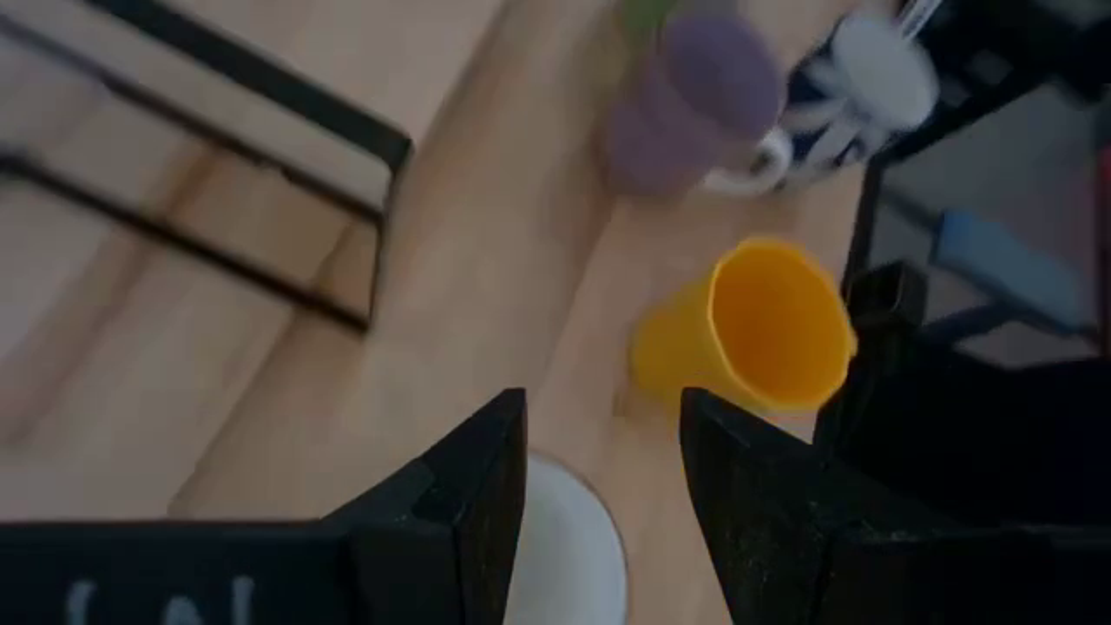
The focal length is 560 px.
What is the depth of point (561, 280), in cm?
36.4
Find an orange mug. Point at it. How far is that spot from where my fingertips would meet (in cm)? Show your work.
Where the fingertips would meet: pixel (611, 416), depth ≈ 11.0 cm
Orange mug: pixel (756, 339), depth ≈ 33.3 cm
Ahead = object depth - fingertip depth = 33.3 - 11.0 = 22.3 cm
Right of the fingertips ≈ 10.7 cm
Down from the fingertips ≈ -0.6 cm
Total distance = √(ahead² + right² + down²) = √(22.3² + 10.7² + (-0.6)²) = 24.7 cm
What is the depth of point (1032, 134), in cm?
236.5
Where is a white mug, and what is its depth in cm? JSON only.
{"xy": [887, 73], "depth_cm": 36.1}
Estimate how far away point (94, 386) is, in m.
0.255
